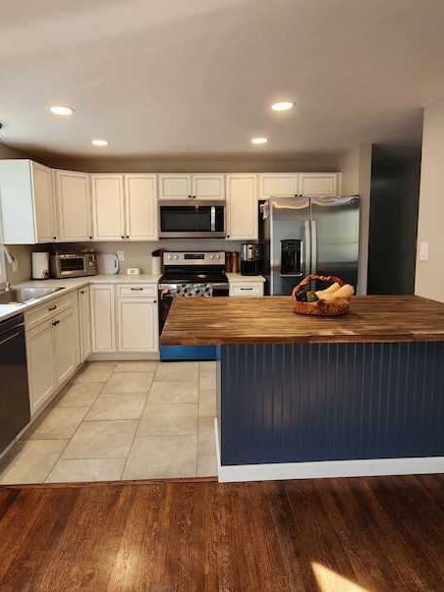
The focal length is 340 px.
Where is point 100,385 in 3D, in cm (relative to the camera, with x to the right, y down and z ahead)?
(-117, 84, 330)

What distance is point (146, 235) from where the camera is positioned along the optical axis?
4.03 m

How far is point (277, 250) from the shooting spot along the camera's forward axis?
3669 mm

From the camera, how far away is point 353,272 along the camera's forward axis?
3762mm

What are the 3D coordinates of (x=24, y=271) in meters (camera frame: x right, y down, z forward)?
(-2.18, -0.28, 3.64)

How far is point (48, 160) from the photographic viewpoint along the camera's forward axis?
397 centimetres

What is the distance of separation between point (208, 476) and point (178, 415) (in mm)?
730

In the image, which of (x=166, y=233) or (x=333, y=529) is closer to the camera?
(x=333, y=529)

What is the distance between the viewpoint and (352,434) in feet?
6.91

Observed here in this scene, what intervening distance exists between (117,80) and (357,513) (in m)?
2.69

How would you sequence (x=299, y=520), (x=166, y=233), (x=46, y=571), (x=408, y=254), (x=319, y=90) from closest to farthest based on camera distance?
(x=46, y=571), (x=299, y=520), (x=319, y=90), (x=166, y=233), (x=408, y=254)

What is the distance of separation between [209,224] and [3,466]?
9.50 ft

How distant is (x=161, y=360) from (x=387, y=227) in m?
4.07

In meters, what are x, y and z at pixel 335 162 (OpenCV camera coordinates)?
(1.42, -1.71, 4.33)

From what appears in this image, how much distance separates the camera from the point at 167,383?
336cm

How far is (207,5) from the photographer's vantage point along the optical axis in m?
1.29

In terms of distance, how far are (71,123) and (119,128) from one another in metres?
0.39

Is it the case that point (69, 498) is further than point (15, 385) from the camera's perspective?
No

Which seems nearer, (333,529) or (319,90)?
(333,529)

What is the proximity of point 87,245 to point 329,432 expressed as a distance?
353 cm

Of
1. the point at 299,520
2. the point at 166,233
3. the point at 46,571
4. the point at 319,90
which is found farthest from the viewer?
the point at 166,233

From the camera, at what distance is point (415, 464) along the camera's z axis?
2.15 meters

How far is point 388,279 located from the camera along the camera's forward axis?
18.6ft
